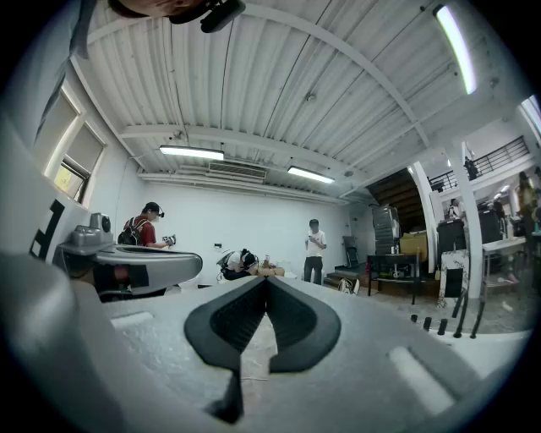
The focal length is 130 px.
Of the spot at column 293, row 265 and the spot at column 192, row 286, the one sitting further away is the spot at column 293, row 265.
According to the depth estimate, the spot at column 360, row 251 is 4.3 m from the camera.
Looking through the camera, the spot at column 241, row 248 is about 3.1 m away.
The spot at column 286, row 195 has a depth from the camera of 3.7 m.
